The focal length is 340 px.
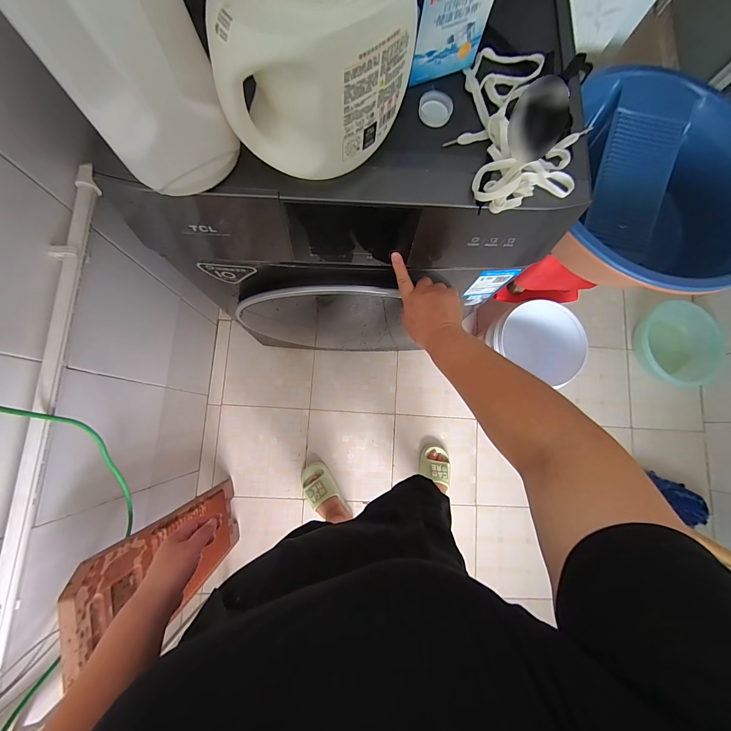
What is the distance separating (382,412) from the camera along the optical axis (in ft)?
4.00

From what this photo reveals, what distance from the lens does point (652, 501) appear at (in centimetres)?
24.2

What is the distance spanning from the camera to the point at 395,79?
32.2 centimetres

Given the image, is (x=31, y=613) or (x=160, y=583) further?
(x=31, y=613)

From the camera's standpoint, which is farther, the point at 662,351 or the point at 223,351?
the point at 662,351

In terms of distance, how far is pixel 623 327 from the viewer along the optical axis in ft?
4.42

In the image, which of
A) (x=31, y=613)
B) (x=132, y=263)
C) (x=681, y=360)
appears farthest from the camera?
(x=681, y=360)

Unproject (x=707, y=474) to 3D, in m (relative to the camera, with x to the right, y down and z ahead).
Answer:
(1.295, 0.414, 1.285)

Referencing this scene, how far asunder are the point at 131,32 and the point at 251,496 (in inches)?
45.92

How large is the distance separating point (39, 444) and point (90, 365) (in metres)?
0.19

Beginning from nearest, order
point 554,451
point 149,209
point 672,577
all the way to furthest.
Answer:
1. point 672,577
2. point 554,451
3. point 149,209

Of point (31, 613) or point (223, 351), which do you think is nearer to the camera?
point (31, 613)

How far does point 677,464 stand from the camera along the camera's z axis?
1.32 metres

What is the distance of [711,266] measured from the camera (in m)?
0.69

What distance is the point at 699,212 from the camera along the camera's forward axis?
2.489ft

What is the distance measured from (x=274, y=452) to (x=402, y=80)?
42.90 inches

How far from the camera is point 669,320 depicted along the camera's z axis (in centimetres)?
138.2

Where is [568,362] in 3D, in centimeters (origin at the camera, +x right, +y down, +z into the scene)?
(63.5, -0.9, 106.4)

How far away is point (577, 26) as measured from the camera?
685mm

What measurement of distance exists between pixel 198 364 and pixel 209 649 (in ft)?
3.38

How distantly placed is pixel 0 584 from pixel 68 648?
137 millimetres

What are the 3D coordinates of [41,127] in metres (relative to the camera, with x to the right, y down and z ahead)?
(-0.471, -0.344, 0.490)

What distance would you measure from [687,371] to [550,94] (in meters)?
1.46
